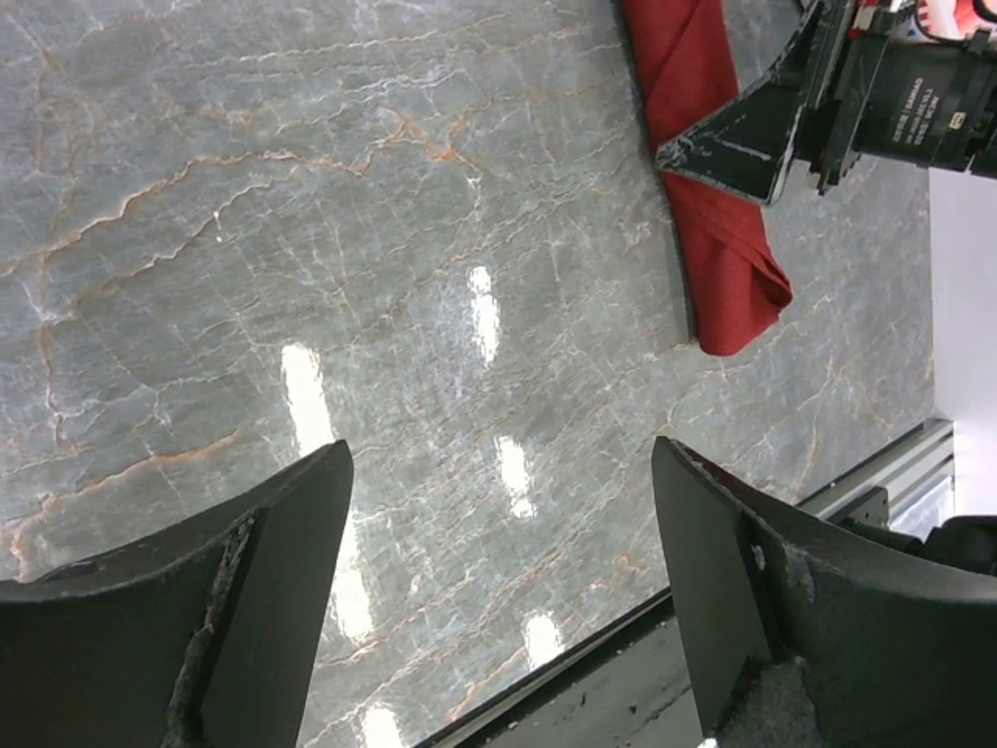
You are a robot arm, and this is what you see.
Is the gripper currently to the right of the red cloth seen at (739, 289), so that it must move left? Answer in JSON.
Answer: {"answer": false}
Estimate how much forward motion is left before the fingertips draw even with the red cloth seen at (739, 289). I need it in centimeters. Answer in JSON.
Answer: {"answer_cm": 21.2}
